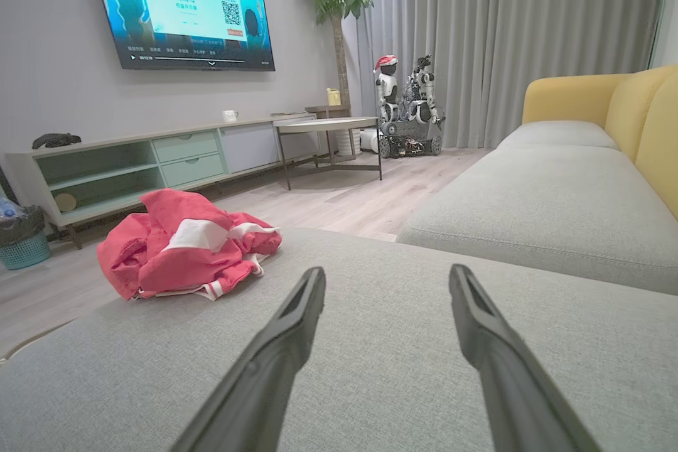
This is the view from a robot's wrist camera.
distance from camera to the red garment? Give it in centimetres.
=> 36.4
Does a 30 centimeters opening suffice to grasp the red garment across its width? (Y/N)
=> Y
